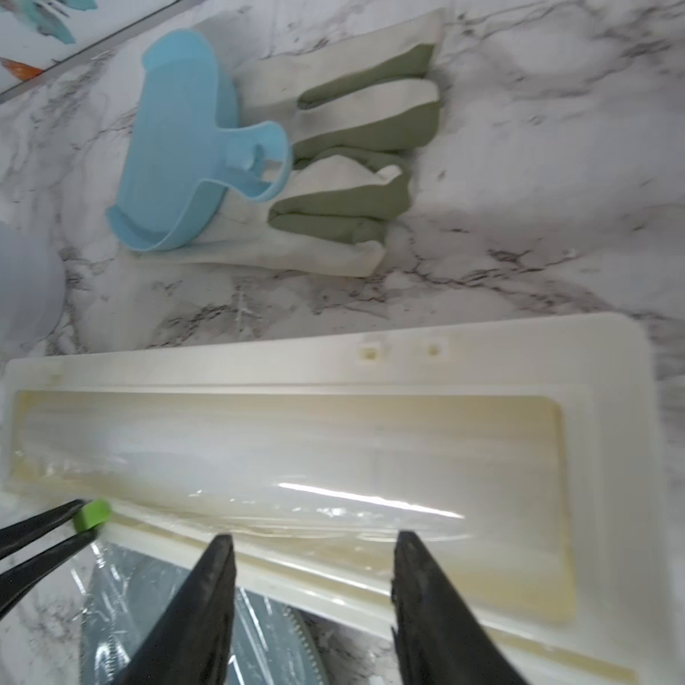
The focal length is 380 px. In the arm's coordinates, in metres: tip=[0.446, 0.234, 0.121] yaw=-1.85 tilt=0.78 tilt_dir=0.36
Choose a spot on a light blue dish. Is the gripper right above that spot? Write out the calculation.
Light blue dish: at (193, 155)
Spot straight below the gripper: (420, 479)
Gap right in the image: about -0.151 m
Gap up in the image: about 0.198 m
Image right, in the arm's axes = (cos(yaw), sin(yaw)) = (cos(-1.85), sin(-1.85)) = (-0.276, -0.961)
Image up, in the arm's axes = (-sin(yaw), cos(yaw)) = (0.961, -0.276)
Move = gap right * image right + gap up * image up = -0.151 * (-0.276, -0.961) + 0.198 * (0.961, -0.276) = (0.232, 0.090) m
Goal = tip + move = (0.446, 0.234) + (0.232, 0.090) = (0.678, 0.324) m
Distance to move = sqrt(0.232^2 + 0.090^2) = 0.249 m
Lined up (within 0.02 m)? 0.249 >= 0.02, so no
